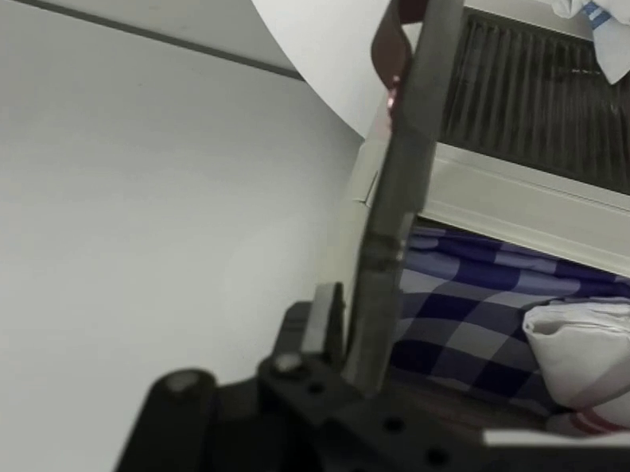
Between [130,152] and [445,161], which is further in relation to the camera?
[130,152]

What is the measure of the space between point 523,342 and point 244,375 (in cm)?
31.8

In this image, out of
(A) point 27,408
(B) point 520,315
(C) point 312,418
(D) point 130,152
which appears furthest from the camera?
(D) point 130,152

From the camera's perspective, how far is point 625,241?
37.3cm

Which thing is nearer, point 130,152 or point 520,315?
point 520,315

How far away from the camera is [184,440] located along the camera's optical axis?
9.7 centimetres

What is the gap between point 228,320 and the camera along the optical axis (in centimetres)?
69.7

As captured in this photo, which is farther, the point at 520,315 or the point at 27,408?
the point at 27,408

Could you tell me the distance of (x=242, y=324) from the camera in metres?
0.695

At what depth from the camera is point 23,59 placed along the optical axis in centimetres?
95.9

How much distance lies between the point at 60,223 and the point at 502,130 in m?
0.568

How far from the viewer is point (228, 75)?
3.160 ft

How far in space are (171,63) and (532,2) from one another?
23.90 inches

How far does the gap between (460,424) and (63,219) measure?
54.3 cm

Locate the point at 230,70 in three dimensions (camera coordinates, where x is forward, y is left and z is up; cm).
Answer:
(97.2, 13.4, 26.8)

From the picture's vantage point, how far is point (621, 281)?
381mm

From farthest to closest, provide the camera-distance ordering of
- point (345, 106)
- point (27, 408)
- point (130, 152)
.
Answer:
point (130, 152), point (345, 106), point (27, 408)

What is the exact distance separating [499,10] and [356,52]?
0.187 m

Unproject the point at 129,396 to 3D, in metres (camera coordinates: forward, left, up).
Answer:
(0.637, 0.191, -0.168)

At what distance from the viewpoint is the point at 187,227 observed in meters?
0.774

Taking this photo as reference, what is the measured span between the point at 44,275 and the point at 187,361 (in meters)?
0.204

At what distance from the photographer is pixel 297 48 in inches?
28.15

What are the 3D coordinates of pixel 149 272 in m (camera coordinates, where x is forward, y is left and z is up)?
(0.730, 0.195, -0.044)
